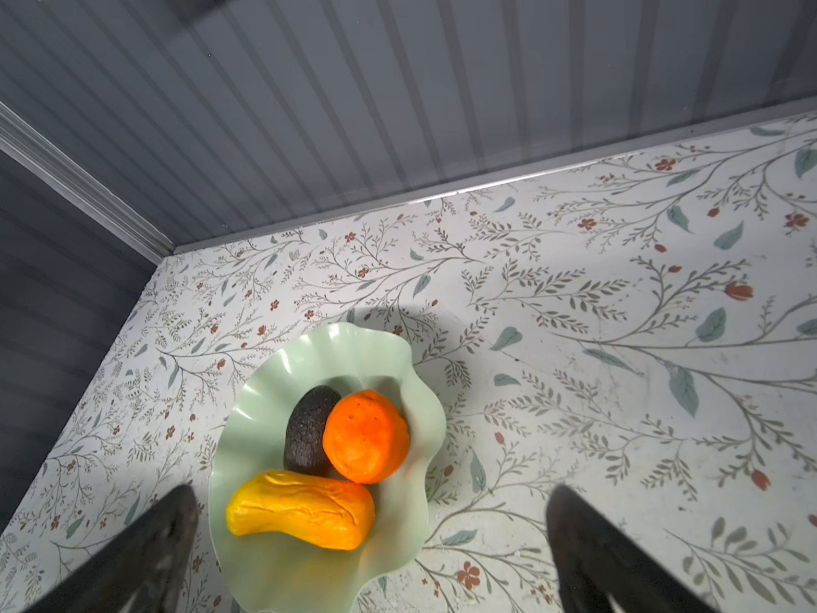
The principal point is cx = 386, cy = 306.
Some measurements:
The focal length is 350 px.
In the camera frame (x right, y down, z forward), what are the coordinates of the blackish avocado if the origin is placed at the point where the gripper's fingertips meet? Use cm. (-6.0, 8.0, 22.5)
